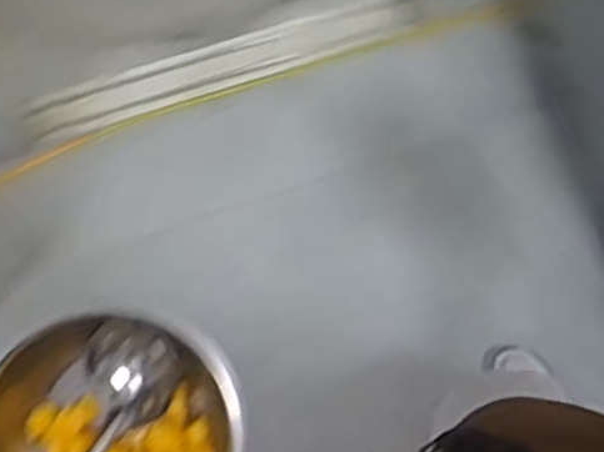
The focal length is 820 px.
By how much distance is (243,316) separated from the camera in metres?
1.369

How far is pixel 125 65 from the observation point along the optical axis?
1.397m

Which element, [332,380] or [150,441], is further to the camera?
[332,380]

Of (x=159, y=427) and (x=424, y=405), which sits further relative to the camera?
(x=424, y=405)

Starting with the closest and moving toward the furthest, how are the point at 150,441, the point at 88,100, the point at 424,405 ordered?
the point at 150,441
the point at 424,405
the point at 88,100

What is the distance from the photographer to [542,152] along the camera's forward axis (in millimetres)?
1394

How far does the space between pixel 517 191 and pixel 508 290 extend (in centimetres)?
17.0

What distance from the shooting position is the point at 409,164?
1409 mm

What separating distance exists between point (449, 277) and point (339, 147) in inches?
11.37

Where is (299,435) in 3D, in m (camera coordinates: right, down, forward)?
(-0.003, 0.336, 1.361)

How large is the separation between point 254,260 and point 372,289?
0.199m

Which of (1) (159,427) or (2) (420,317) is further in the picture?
(2) (420,317)

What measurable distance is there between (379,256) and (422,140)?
0.212m

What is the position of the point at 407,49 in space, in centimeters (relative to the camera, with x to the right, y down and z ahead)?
(17.8, -29.9, 136.7)

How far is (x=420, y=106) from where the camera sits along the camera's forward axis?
1394 mm

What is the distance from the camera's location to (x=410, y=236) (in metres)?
1.402

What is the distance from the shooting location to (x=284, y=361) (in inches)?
53.87

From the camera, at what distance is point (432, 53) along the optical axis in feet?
4.471

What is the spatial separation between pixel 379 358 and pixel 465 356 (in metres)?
0.140

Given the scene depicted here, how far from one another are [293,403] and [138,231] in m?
0.378

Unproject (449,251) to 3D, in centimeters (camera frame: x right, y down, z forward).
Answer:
(25.3, 4.3, 141.1)

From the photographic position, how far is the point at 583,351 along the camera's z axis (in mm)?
1403

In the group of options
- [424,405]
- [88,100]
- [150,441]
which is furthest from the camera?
[88,100]
